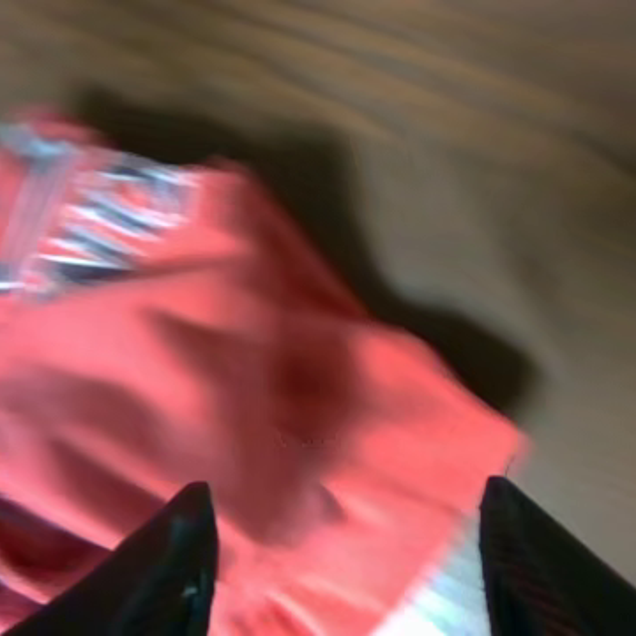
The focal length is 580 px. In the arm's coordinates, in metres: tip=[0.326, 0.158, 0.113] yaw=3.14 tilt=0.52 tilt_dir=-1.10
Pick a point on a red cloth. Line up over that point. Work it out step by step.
Red cloth: at (129, 352)
Where the gripper would land: (415, 436)
Offset right in the picture ~ -0.084 m
Offset up in the picture ~ 0.026 m
Picture right, in the arm's axes = (cos(yaw), sin(yaw)) = (cos(3.14), sin(3.14)) = (-1.000, 0.002)
Picture up, in the arm's axes = (-sin(yaw), cos(yaw)) = (-0.002, -1.000)
Move = offset right * picture right + offset up * picture up = -0.084 * (-1.000, 0.002) + 0.026 * (-0.002, -1.000) = (0.084, -0.026) m
New position = tip + move = (0.326, 0.158) + (0.084, -0.026) = (0.410, 0.132) m
Length of the move = sqrt(0.084**2 + (-0.026)**2) = 0.088 m
Already lined up (within 0.02 m)? 0.088 >= 0.02, so no
